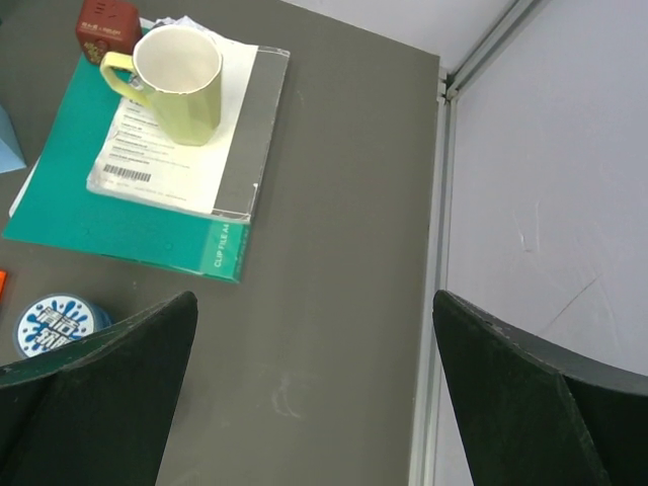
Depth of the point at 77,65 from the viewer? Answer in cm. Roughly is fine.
48 cm
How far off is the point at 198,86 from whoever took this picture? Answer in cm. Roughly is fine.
46 cm
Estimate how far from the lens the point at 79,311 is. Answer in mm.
349 mm
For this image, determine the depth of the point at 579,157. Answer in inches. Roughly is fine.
15 in
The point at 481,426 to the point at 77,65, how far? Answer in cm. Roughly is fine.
58 cm
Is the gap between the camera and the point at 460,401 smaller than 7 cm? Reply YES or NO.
NO
